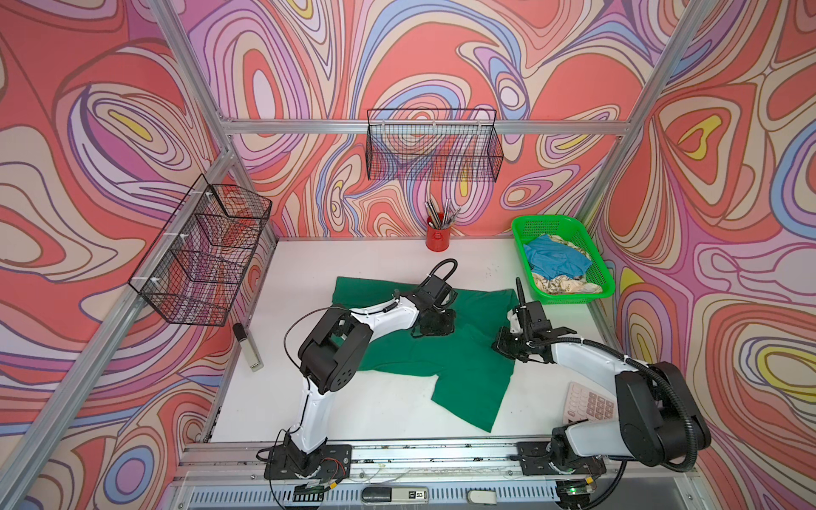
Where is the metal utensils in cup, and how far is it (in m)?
(439, 220), 1.176 m
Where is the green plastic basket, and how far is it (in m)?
(562, 260), 1.087 m
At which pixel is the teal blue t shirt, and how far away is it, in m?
(548, 257), 1.110 m
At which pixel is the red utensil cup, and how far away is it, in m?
(437, 239), 1.163 m
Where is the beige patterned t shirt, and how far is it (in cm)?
(558, 285), 104.3 cm
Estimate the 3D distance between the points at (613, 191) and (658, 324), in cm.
45.6
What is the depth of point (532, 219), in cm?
119.5
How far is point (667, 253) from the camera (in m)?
0.81
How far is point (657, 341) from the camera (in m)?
0.84
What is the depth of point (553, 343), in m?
0.64
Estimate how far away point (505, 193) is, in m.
1.15
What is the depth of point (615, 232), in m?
1.03
